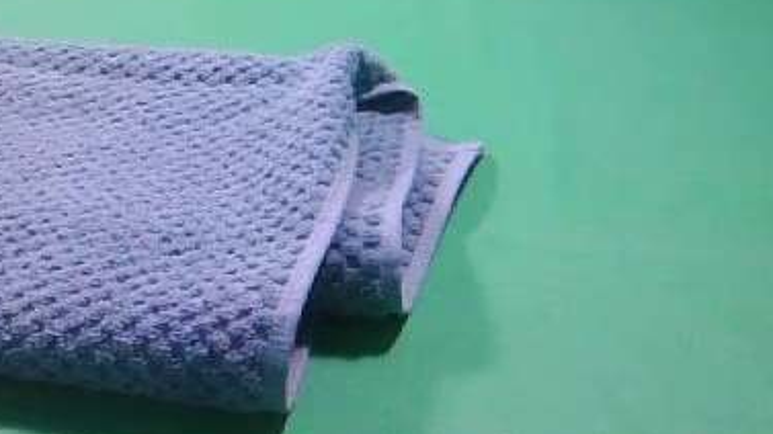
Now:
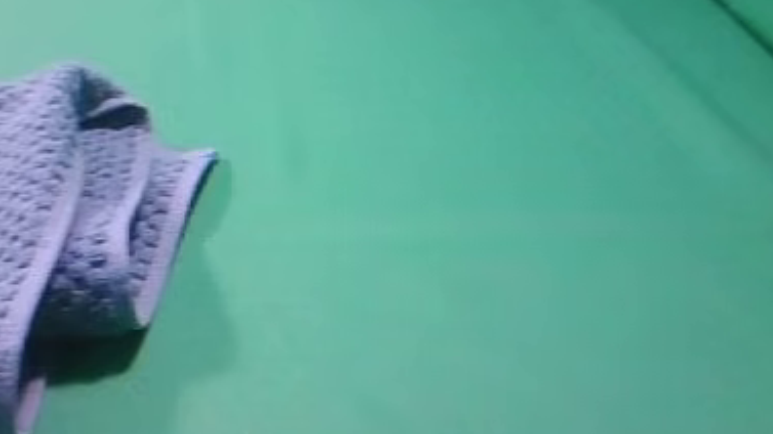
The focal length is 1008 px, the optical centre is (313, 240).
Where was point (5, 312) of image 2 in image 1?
[285, 279]
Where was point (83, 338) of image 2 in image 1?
[346, 316]
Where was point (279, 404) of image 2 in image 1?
[539, 409]
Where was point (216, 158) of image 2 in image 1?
[481, 153]
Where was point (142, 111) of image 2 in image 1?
[412, 98]
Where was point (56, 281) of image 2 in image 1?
[330, 256]
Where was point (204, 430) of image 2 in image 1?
[461, 423]
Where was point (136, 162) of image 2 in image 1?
[404, 149]
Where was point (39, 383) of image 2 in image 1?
[304, 353]
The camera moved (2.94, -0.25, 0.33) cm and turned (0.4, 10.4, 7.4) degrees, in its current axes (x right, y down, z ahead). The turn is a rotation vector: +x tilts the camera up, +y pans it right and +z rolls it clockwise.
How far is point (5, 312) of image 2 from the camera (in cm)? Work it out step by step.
Same point in image 1: (285, 279)
Lens distortion: small
Corrected for the turn = (285, 279) rotated by (-0.4, -10.4, -7.4) degrees = (105, 302)
Parallax in x = 105 - 5 = 100 px
Pixels from centre = 105 - 313 = -208 px
Depth = (focal length × move right - pixels from centre × move ahead) / parallax = (1008 × 2.94 - (-208) × 0.33) / 100 = (2963.52 - (-68.64)) / 100 = 3032.16 / 100 = 30.3 cm
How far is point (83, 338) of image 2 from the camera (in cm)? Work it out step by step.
Same point in image 1: (346, 316)
Lens distortion: small
Corrected for the turn = (346, 316) rotated by (-0.4, -10.4, -7.4) degrees = (173, 331)
Parallax in x = 173 - 83 = 90 px
Pixels from centre = 173 - 313 = -140 px
Depth = (focal length × move right - pixels from centre × move ahead) / parallax = (1008 × 2.94 - (-140) × 0.33) / 90 = (2963.52 - (-46.2)) / 90 = 3009.72 / 90 = 33.4 cm
